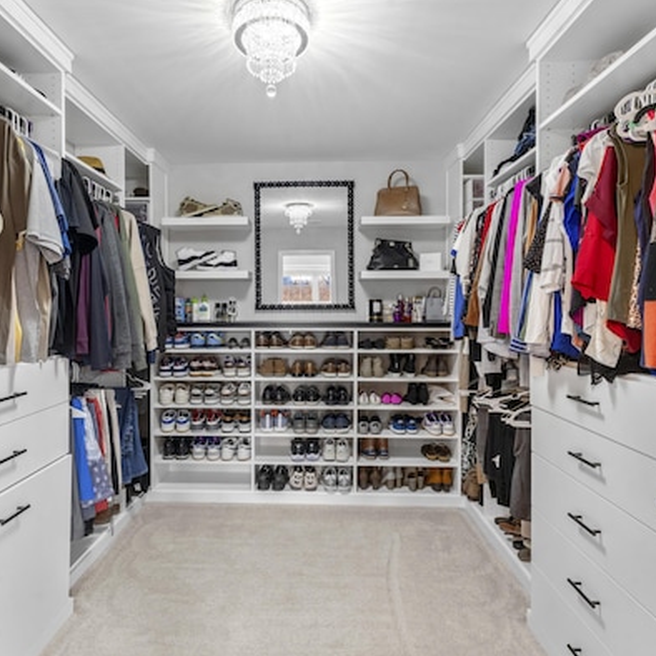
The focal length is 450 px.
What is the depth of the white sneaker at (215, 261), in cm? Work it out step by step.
Opposite edges: (193, 267), (238, 267)
Physical size across the line of sight ≈ 31.7 cm
Size in pixels = 238 - 193 = 45 px
Distance from the camera = focal length * physical size / size in pixels = 450 * 31.7 / 45 = 317.0 cm
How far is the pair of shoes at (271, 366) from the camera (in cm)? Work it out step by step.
Opposite edges: (257, 367), (289, 367)
Physical size across the line of sight ≈ 21.9 cm
Size in pixels = 289 - 257 = 32 px
Distance from the camera = focal length * physical size / size in pixels = 450 * 21.9 / 32 = 308.0 cm
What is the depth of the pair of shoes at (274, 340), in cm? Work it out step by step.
Opposite edges: (255, 339), (288, 338)
Physical size across the line of sight ≈ 22.4 cm
Size in pixels = sqrt((288 - 255)^2 + (339 - 338)^2) = 33 px
Distance from the camera = focal length * physical size / size in pixels = 450 * 22.4 / 33 = 305.5 cm
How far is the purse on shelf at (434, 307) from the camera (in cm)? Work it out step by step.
Opposite edges: (433, 286), (436, 323)
Physical size across the line of sight ≈ 25.7 cm
Size in pixels = sqrt((436 - 433)^2 + (323 - 286)^2) = 37 px
Distance from the camera = focal length * physical size / size in pixels = 450 * 25.7 / 37 = 312.6 cm
